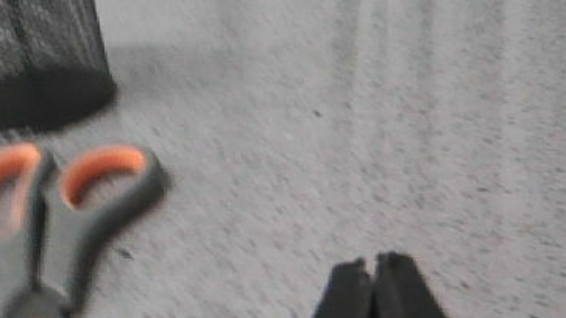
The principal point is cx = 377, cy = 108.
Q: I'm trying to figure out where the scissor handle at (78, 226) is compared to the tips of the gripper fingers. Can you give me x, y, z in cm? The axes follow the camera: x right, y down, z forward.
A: (-10.6, 1.0, 15.3)
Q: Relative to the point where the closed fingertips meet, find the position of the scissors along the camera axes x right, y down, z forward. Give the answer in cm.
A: (-11.3, 2.0, 13.7)
